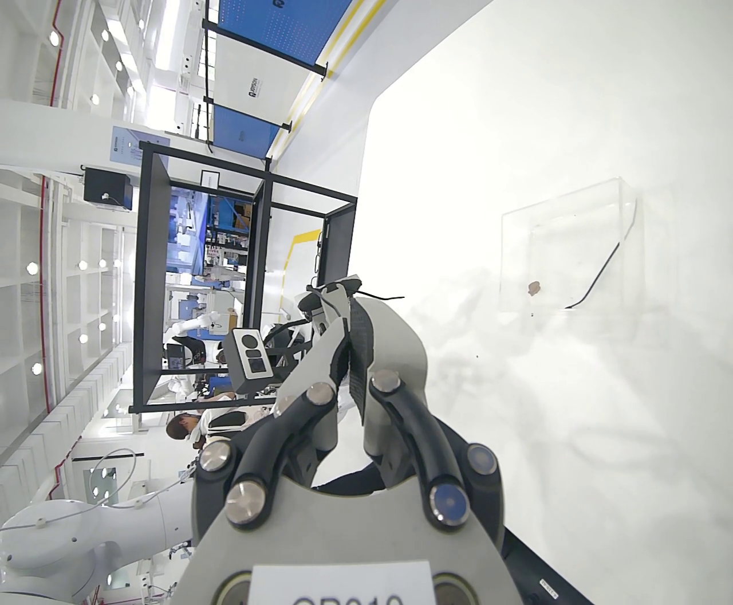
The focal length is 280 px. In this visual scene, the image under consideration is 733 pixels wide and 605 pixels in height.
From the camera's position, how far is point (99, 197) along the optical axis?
12.842 feet

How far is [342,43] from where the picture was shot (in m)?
2.538

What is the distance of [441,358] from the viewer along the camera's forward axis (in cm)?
36.5

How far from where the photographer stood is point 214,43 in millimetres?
2742

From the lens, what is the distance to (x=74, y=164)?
343.8 cm

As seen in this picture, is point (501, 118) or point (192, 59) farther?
point (192, 59)

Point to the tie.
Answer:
(390, 299)

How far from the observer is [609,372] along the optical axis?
0.678 feet

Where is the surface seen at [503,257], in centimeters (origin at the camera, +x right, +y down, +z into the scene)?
(15.6, -4.3, 29.6)

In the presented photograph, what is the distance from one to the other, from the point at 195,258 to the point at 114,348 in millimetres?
2421

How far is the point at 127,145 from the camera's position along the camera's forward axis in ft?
13.116

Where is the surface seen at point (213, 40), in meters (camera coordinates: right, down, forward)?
(-1.608, -2.812, 2.779)

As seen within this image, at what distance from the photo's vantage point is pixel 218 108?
3698mm

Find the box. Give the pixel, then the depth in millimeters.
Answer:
(573,207), 237 millimeters

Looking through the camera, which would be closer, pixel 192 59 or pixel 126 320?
pixel 192 59

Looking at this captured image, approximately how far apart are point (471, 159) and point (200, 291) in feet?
15.126

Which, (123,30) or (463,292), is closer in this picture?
(463,292)

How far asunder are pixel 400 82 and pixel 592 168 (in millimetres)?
431

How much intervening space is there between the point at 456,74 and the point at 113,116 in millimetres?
6164
